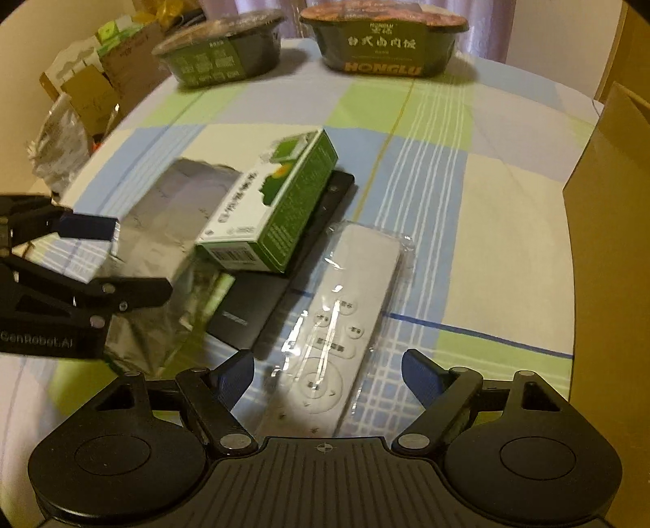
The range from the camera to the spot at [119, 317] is 15.5 cm.
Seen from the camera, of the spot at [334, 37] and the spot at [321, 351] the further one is the spot at [334, 37].
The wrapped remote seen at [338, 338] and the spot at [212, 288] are 9.6 cm apart.
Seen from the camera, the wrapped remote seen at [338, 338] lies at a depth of 16.5 cm.
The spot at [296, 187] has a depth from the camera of 18.3 cm.
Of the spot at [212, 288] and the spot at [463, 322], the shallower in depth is the spot at [463, 322].
